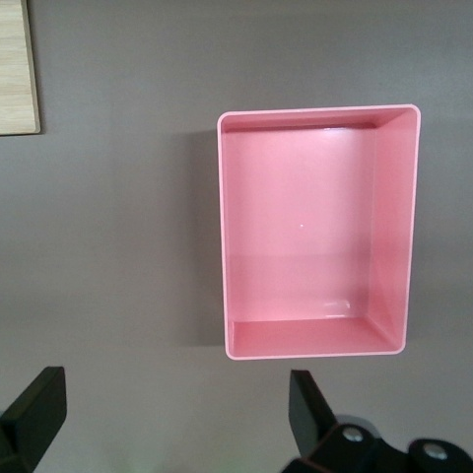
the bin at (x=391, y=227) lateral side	right
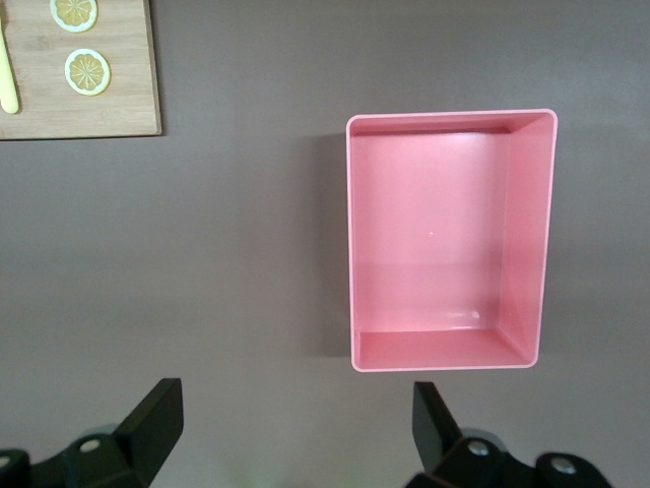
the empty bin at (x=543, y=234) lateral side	right
